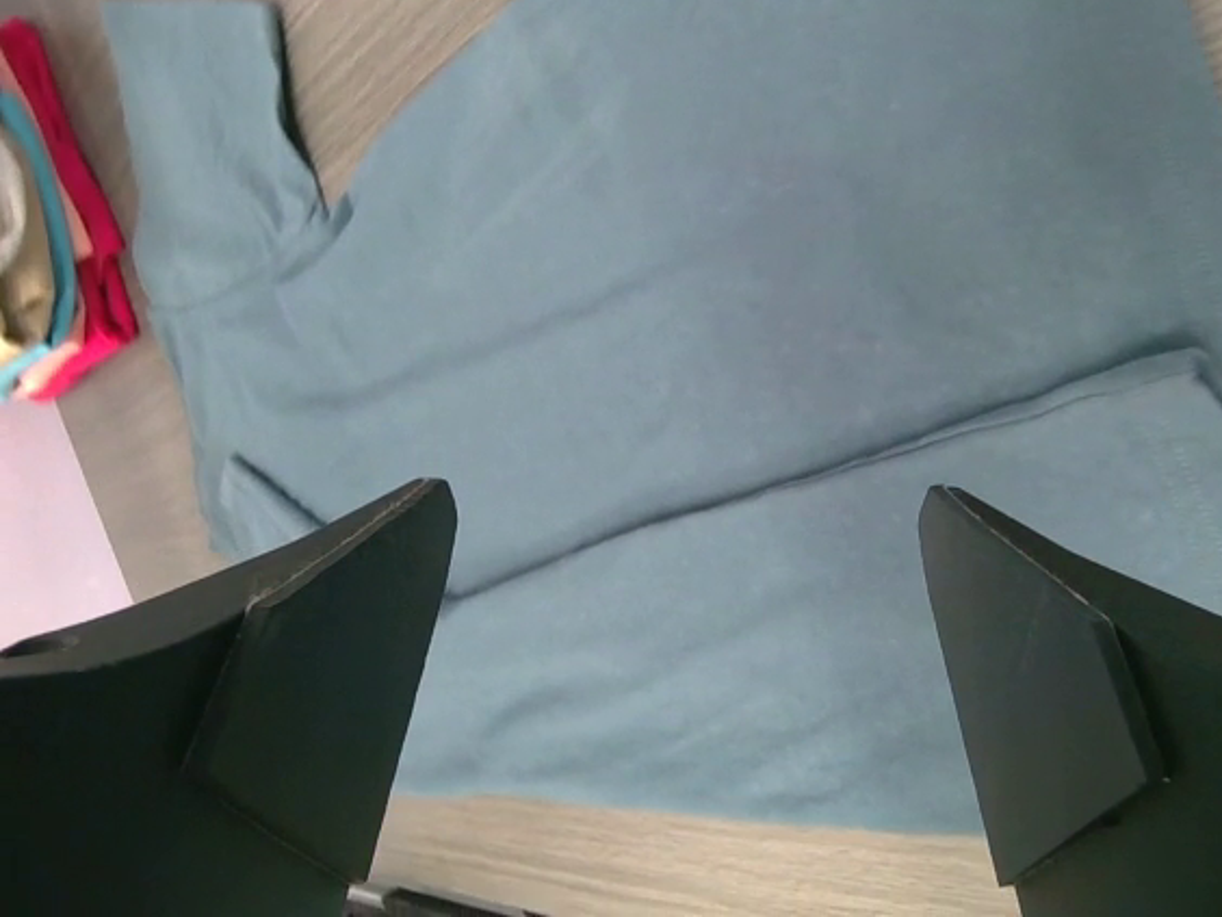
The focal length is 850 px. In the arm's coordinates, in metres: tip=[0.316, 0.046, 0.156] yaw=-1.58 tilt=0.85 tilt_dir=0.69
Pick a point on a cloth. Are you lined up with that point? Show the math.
Cloth: at (826, 170)
Spot straight below the gripper: (964, 360)
Error right in the image ≈ -0.049 m
Error up in the image ≈ 0.057 m
Image right, in the arm's axes = (cos(yaw), sin(yaw)) = (cos(-1.58), sin(-1.58)) = (-0.009, -1.000)
Image up, in the arm's axes = (-sin(yaw), cos(yaw)) = (1.000, -0.009)
Move = error right × image right + error up × image up = -0.049 × (-0.009, -1.000) + 0.057 × (1.000, -0.009) = (0.057, 0.048) m
Target = tip + move = (0.316, 0.046) + (0.057, 0.048) = (0.373, 0.094) m
Length of the move = √(0.057² + 0.048²) = 0.075 m
Lined up (within 0.02 m)? 0.075 ≥ 0.02, so no
